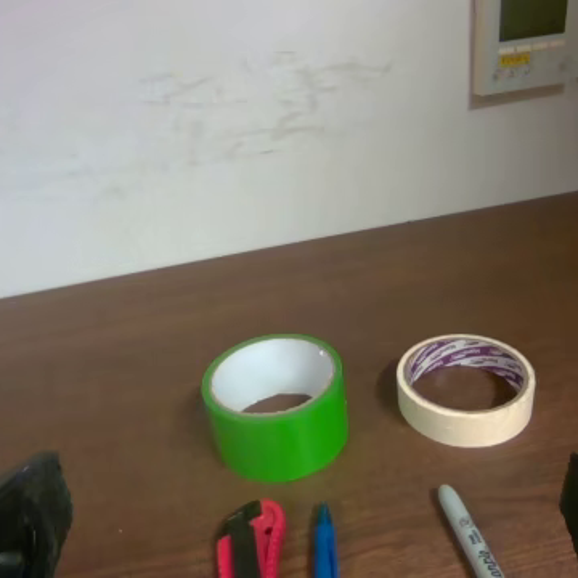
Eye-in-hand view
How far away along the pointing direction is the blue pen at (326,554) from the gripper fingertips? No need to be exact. 11 centimeters
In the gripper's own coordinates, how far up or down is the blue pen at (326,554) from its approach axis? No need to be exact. 16 centimeters down
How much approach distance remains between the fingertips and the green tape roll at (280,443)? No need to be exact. 17 centimeters
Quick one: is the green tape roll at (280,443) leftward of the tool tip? yes
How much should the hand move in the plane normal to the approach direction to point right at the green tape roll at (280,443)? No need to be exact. 2 centimeters to the left, then 14 centimeters down
